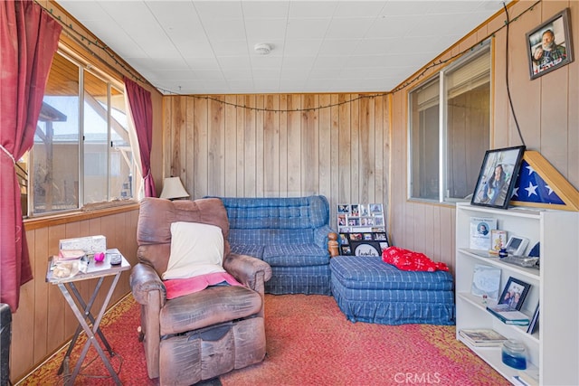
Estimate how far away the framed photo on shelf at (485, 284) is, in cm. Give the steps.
Edges: (489, 266), (485, 297)
Real size: about 23.1 cm
Size in pixels = sqrt((489 - 485)^2 + (297 - 266)^2) = 31 px
Focal length: about 270 px
Distance from the camera = focal length * real size / size in pixels = 270 * 23.1 / 31 = 201.2 cm
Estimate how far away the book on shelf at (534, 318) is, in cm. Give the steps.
Edges: (539, 302), (526, 332)
Real size: about 18.1 cm
Size in pixels = sqrt((539 - 526)^2 + (332 - 302)^2) = 33 px
Distance from the camera = focal length * real size / size in pixels = 270 * 18.1 / 33 = 148.1 cm
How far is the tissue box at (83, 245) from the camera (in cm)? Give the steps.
Edges: (59, 248), (106, 243)
Real size: about 29.4 cm
Size in pixels = sqrt((106 - 59)^2 + (248 - 243)^2) = 47 px
Distance from the camera = focal length * real size / size in pixels = 270 * 29.4 / 47 = 168.9 cm
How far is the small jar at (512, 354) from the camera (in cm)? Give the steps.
Edges: (514, 339), (514, 368)
Real size: about 18.0 cm
Size in pixels = 368 - 339 = 29 px
Distance from the camera = focal length * real size / size in pixels = 270 * 18.0 / 29 = 167.6 cm
